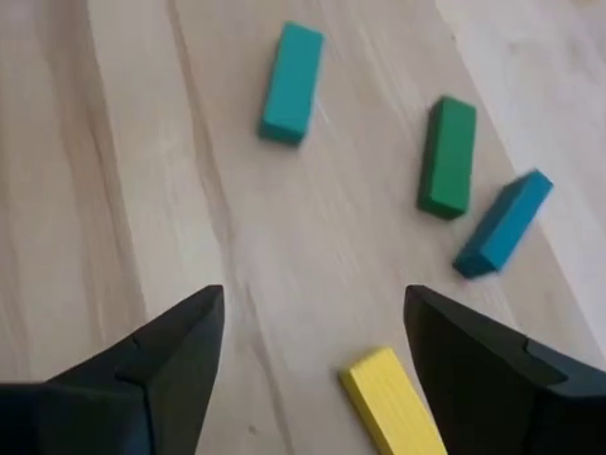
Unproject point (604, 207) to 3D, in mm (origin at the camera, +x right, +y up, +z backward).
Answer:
(199, 13, -284)

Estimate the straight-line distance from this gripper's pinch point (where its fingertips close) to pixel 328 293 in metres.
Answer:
0.09

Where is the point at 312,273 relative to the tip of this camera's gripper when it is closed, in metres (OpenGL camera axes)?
(0.001, -0.004, -0.094)

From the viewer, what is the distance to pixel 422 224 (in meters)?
0.23

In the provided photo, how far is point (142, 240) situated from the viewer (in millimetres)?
182

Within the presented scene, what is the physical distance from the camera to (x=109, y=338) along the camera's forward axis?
0.541 ft

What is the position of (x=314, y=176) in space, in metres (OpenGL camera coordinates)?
(0.006, 0.027, -0.222)

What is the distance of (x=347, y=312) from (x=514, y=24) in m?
0.27

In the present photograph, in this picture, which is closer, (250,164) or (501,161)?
(250,164)

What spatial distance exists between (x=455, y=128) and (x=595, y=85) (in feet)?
0.54

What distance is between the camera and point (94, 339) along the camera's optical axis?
0.534ft

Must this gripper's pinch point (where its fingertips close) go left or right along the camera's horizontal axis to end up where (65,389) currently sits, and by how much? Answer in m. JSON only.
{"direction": "left", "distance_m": 0.027}

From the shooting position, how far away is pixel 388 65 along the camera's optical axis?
26.8 cm

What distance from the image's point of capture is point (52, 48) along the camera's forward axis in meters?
0.20

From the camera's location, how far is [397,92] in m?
0.26

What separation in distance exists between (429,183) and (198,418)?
184mm

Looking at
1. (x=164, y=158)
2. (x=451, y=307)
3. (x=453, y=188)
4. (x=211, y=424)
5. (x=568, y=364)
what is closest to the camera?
(x=568, y=364)

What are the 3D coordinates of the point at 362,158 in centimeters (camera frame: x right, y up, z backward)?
(3.4, 3.9, -23.6)

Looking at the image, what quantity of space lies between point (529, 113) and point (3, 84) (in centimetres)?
31.9

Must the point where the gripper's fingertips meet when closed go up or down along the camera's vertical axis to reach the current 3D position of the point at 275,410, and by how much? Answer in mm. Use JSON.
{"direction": "down", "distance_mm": 60}

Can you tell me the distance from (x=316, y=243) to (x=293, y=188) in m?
0.03

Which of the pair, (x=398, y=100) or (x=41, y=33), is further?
(x=398, y=100)

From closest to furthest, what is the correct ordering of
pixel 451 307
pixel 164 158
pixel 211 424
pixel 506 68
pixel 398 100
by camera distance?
pixel 451 307
pixel 211 424
pixel 164 158
pixel 398 100
pixel 506 68

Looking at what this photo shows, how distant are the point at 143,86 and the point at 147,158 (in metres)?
0.04

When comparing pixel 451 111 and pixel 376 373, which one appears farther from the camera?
pixel 451 111

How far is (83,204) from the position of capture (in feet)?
0.59

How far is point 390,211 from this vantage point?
0.23 m
